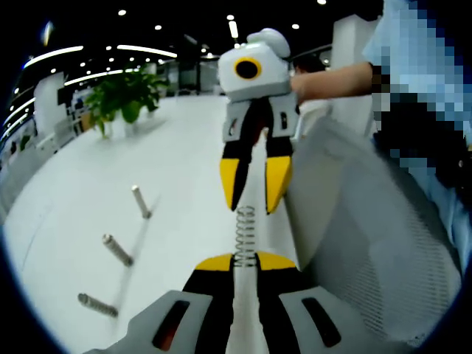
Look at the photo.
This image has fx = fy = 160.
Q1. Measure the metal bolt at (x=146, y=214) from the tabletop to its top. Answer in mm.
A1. In this pose, the height of the metal bolt at (x=146, y=214) is 57 millimeters.

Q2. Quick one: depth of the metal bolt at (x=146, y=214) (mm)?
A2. Along the camera's viewing axis, the metal bolt at (x=146, y=214) is 208 millimeters out.

